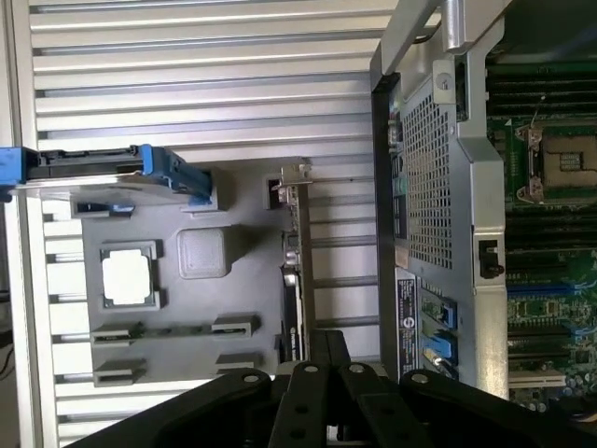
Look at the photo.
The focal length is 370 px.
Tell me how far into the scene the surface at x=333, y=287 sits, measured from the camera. 35.9 cm.
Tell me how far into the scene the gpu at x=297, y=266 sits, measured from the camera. 28.0 cm.
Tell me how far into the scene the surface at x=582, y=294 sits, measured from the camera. 33.6 cm.
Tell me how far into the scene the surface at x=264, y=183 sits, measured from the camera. 31.1 cm.
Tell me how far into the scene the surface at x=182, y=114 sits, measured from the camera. 35.5 cm.
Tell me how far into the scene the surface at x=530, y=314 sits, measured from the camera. 33.8 cm.
